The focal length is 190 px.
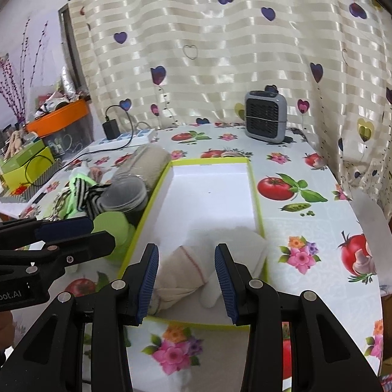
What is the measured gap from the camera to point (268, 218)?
25.6 cm

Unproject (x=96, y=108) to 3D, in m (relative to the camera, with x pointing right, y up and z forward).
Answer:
(-0.406, 0.370, 0.628)

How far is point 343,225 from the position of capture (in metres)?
0.214

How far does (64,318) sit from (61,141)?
2.563 ft

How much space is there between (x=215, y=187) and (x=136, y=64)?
20.35 inches

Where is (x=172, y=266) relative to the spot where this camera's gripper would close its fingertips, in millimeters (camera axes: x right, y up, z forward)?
(-15, -25, 34)

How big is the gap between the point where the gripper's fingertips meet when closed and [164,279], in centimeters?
4.7

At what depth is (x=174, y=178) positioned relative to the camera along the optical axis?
364 millimetres

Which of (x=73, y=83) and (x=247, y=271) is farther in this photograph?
(x=73, y=83)

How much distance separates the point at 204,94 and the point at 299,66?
33.3cm

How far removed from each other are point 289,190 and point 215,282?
213mm

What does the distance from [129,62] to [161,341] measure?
28.39 inches

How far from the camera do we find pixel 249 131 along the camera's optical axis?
474mm

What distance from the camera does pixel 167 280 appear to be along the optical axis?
0.152 m

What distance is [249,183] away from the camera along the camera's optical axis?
31.8 cm

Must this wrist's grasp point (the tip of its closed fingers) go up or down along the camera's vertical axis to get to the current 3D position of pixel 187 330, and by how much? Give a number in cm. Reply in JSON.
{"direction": "down", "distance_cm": 9.4}

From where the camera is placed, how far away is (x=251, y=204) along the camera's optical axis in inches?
11.03

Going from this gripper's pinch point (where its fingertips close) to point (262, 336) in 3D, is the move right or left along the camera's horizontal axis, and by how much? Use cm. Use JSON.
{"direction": "right", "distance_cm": 3.0}

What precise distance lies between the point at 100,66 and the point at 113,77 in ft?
0.267

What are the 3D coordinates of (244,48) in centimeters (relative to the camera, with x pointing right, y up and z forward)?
(15.3, 44.4, 41.4)

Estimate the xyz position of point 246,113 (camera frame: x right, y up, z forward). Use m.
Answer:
(0.137, 0.220, 0.448)

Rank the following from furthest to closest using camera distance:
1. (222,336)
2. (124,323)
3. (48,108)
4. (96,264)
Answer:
(48,108)
(96,264)
(222,336)
(124,323)

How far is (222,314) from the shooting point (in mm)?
160

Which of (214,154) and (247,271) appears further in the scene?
(214,154)

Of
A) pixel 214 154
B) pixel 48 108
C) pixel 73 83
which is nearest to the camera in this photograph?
pixel 214 154

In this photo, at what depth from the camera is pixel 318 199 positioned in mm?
266

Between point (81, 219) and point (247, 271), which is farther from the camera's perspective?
point (81, 219)
